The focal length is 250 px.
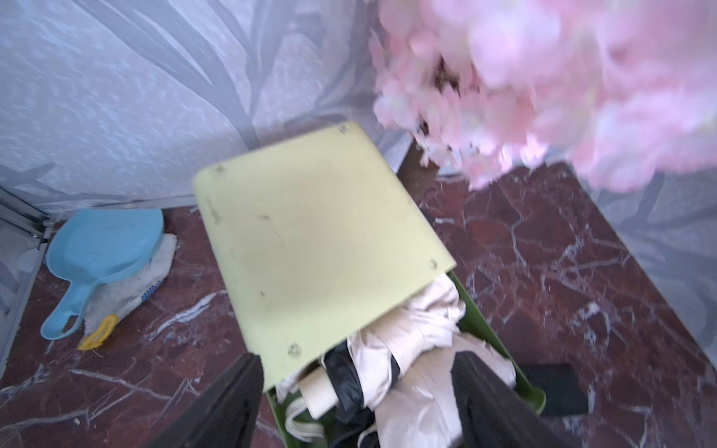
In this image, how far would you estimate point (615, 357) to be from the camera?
17.48 inches

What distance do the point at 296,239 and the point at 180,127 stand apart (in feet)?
1.023

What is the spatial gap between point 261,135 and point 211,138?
7.9 cm

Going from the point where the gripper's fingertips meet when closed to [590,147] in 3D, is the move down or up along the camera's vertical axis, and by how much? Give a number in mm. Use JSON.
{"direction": "up", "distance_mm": 81}

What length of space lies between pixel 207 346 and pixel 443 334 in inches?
13.65

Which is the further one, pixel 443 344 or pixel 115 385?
pixel 115 385

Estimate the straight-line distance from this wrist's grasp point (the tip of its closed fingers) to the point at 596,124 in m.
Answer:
0.131

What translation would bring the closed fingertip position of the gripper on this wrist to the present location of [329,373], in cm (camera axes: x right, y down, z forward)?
(-2.1, 5.6, 9.4)

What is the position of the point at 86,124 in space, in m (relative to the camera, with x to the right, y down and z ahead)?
(-0.373, -0.128, 0.346)

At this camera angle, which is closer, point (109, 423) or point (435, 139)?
point (435, 139)

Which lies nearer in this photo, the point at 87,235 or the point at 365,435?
the point at 365,435

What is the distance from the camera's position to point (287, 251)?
215 mm

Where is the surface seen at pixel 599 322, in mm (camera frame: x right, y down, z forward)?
(456, 176, 471)

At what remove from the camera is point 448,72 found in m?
0.186

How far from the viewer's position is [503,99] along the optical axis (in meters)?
0.180

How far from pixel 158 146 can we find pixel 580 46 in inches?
20.13

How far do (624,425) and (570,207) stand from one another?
1.312 ft

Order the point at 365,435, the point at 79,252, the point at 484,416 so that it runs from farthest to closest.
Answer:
the point at 79,252
the point at 365,435
the point at 484,416

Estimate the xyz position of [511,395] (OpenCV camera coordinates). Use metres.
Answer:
(0.043, 0.045, 0.069)

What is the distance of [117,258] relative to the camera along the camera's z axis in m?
0.398

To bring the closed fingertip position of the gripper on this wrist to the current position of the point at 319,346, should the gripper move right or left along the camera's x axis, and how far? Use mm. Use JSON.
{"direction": "left", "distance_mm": 28}

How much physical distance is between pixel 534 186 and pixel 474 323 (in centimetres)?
50.7

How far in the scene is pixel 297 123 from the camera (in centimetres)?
43.1

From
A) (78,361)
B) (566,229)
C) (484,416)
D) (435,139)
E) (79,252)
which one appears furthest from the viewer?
(566,229)

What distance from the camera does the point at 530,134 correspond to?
178 millimetres

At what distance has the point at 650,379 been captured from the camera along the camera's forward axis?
43.4cm

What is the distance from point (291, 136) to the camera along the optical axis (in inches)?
17.71
